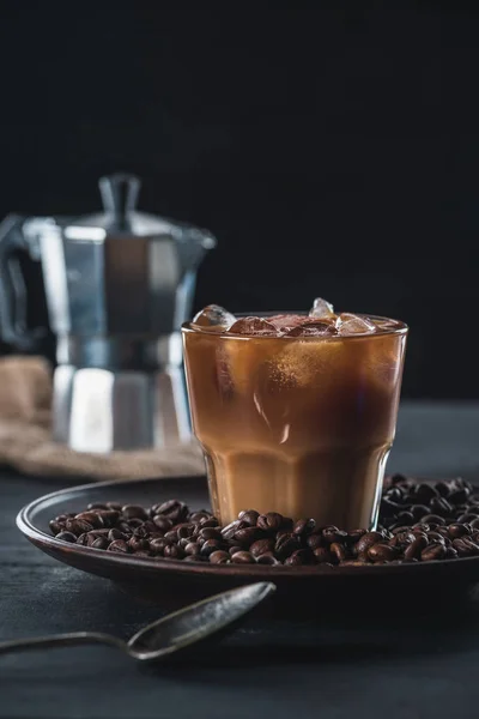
How far away does the ice cube located at <313, 330> sit from the point where this was shot? A rough figure will do. Use a full sentence. -> The scene depth at the ice cube located at <313, 330> is 70 cm.
Pick the farther one: the glass of iced coffee located at <295, 409> or the spoon bowl located at <196, 622>. Use a full sentence. -> Out of the glass of iced coffee located at <295, 409> and the spoon bowl located at <196, 622>, the one further from the camera is the glass of iced coffee.
In this picture, how far from the camera is pixel <156, 606>? A rough figure will do. Tell me briefly. -> Pixel <156, 606> appears at a camera distance of 66 cm.
Estimate the distance between the camera and pixel <460, 573>. A rough figure will do. Tell me briefly. -> Pixel <460, 573> has a depth from the camera of 63 cm.
What distance separates pixel <376, 364> from the camera? A rough figure will do. Use a full sentence. -> Relative to the camera, pixel <376, 364> sits at a depth of 70 cm.
Tell me the distance from the viewpoint to pixel <301, 597>. A rough figure will do. Tell me briefly. -> In camera coordinates, pixel <301, 597> has a depth of 62 cm.
